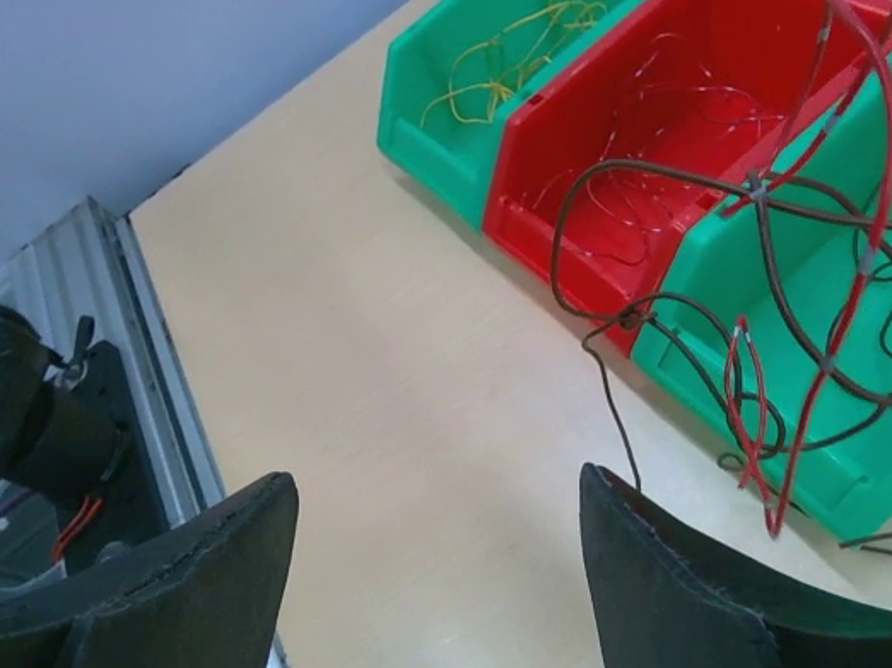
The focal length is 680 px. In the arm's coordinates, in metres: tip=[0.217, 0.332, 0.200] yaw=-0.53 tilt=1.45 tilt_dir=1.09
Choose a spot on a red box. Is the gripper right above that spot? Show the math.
Red box: pixel (689, 86)
Spot straight below the gripper: (590, 646)
Error right in the picture ≈ 0.096 m
Error up in the picture ≈ 0.288 m
Picture right, in the arm's axes = (cos(yaw), sin(yaw)) = (cos(-0.53), sin(-0.53)) = (0.863, -0.506)
Picture up, in the arm's axes = (-sin(yaw), cos(yaw)) = (0.506, 0.863)
Move = error right * picture right + error up * picture up = 0.096 * (0.863, -0.506) + 0.288 * (0.506, 0.863) = (0.229, 0.200) m
New position = tip + move = (0.217, 0.332) + (0.229, 0.200) = (0.446, 0.532) m
Distance to move = sqrt(0.229^2 + 0.200^2) = 0.304 m
Lined up (within 0.02 m)? 0.304 >= 0.02, so no
